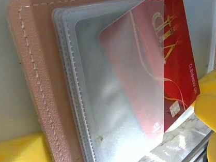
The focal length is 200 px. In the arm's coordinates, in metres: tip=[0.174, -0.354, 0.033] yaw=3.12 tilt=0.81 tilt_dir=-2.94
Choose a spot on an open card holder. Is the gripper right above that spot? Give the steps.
Open card holder: at (31, 86)
Spot straight below the gripper: (113, 132)
Offset right in the image ≈ -0.034 m
Offset up in the image ≈ 0.034 m
Image right, in the arm's axes = (cos(yaw), sin(yaw)) = (cos(3.12), sin(3.12)) = (-1.000, 0.022)
Image up, in the arm's axes = (-sin(yaw), cos(yaw)) = (-0.022, -1.000)
Move = offset right * image right + offset up * image up = -0.034 * (-1.000, 0.022) + 0.034 * (-0.022, -1.000) = (0.033, -0.035) m
Goal = tip + move = (0.174, -0.354) + (0.033, -0.035) = (0.207, -0.389) m
Length of the move = sqrt(0.033^2 + (-0.035)^2) = 0.048 m
Lined up (within 0.02 m)? 0.048 >= 0.02, so no
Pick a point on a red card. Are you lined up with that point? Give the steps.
Red card: at (175, 49)
Spot straight below the gripper: (113, 132)
Offset right in the image ≈ 0.042 m
Offset up in the image ≈ 0.037 m
Image right, in the arm's axes = (cos(yaw), sin(yaw)) = (cos(3.12), sin(3.12)) = (-1.000, 0.022)
Image up, in the arm's axes = (-sin(yaw), cos(yaw)) = (-0.022, -1.000)
Move = offset right * image right + offset up * image up = 0.042 * (-1.000, 0.022) + 0.037 * (-0.022, -1.000) = (-0.043, -0.036) m
Goal = tip + move = (0.174, -0.354) + (-0.043, -0.036) = (0.131, -0.390) m
Length of the move = sqrt((-0.043)^2 + (-0.036)^2) = 0.056 m
Lined up (within 0.02 m)? 0.056 >= 0.02, so no
